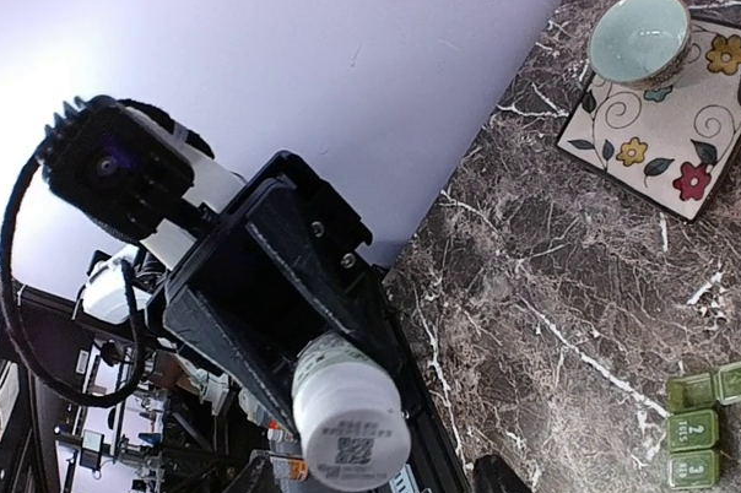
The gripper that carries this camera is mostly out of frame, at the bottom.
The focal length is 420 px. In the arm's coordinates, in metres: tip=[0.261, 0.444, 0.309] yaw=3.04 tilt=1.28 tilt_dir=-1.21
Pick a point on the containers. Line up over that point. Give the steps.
Containers: pixel (696, 434)
Going straight down, the gripper lands at: (376, 477)
Error right in the image ≈ 0.007 m
Error up in the image ≈ 0.013 m
Image right, in the arm's axes = (cos(yaw), sin(yaw)) = (cos(3.04), sin(3.04)) = (-0.995, 0.101)
Image up, in the arm's axes = (-sin(yaw), cos(yaw)) = (-0.101, -0.995)
Move = error right * image right + error up * image up = 0.007 * (-0.995, 0.101) + 0.013 * (-0.101, -0.995) = (-0.008, -0.012) m
New position = tip + move = (0.261, 0.444) + (-0.008, -0.012) = (0.253, 0.432) m
Length of the move = sqrt((-0.008)^2 + (-0.012)^2) = 0.014 m
Lined up before moving (within 0.02 m)? 0.014 < 0.02, so yes
